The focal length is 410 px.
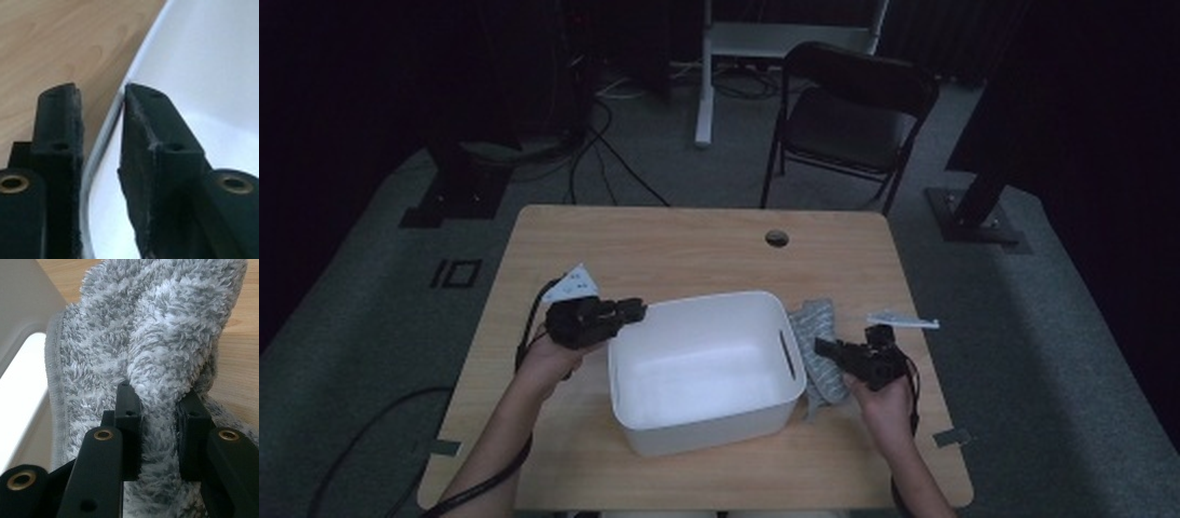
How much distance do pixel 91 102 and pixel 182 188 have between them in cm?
24.5

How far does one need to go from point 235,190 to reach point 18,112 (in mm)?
241

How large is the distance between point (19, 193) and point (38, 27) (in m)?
0.328

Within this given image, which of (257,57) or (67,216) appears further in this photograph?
(257,57)

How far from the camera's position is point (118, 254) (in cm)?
22.6

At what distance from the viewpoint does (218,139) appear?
0.304 metres

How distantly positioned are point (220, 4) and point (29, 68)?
0.156 metres

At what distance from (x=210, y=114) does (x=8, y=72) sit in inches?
6.25

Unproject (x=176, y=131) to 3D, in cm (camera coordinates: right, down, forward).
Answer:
(0.9, 0.0, 8.7)

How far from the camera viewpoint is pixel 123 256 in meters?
0.226

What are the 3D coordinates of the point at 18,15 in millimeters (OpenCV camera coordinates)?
(-106, -108, 376)

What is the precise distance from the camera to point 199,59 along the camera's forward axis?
290 mm

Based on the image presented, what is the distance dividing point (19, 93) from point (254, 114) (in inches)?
6.76

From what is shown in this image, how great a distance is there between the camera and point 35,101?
1.003ft

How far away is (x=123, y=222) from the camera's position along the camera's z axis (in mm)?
234

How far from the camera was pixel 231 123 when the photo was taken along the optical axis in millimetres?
313

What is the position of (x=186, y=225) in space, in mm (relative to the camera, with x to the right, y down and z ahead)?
(10, 18, 83)

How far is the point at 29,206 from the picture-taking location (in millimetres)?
66

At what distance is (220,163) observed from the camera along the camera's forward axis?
293 millimetres
